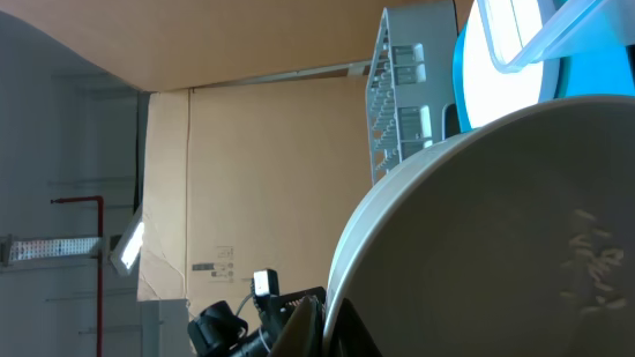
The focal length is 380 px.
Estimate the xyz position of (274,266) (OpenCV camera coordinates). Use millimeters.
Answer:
(-125, 254, 1085)

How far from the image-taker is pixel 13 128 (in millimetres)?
2404

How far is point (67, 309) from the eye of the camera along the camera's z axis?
7.981 feet

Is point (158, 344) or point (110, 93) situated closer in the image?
point (158, 344)

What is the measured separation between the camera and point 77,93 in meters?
2.74

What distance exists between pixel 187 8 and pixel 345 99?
22.14 inches

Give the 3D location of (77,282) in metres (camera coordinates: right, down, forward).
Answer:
(-1.568, 0.681, 2.461)

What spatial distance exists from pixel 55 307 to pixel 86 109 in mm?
1374

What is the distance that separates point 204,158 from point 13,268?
2.09 m

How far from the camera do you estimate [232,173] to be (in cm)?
112.6

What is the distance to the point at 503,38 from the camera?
20.2 centimetres

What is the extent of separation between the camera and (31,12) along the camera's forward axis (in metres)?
0.70

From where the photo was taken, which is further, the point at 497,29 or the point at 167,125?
the point at 167,125

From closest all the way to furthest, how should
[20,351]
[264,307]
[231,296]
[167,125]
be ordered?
[264,307], [231,296], [167,125], [20,351]

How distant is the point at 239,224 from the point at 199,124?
0.33m

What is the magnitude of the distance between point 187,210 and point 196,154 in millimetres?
172

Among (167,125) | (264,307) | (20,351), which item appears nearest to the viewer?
(264,307)

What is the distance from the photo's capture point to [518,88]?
1.215 ft

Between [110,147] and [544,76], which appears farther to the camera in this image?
[110,147]

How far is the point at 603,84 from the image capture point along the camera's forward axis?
26.6 cm

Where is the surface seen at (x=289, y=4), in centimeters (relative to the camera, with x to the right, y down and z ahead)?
(-5.4, -33.7, 72.5)

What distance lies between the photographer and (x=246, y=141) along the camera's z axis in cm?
114.1

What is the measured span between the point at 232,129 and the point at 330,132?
299 mm
